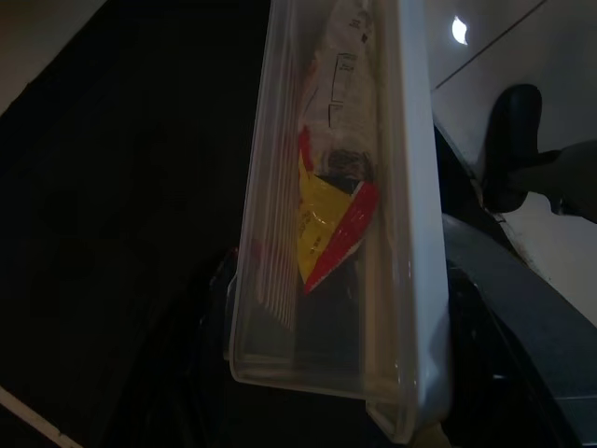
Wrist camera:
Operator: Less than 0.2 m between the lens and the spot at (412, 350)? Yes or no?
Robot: Yes.
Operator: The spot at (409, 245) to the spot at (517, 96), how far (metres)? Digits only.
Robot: 0.646
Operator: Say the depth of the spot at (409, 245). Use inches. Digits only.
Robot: 3.5
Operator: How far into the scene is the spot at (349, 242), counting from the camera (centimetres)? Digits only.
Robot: 13.0
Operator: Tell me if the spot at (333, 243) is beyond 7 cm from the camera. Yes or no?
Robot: Yes.
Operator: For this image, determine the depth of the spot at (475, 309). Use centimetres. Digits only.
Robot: 8.2
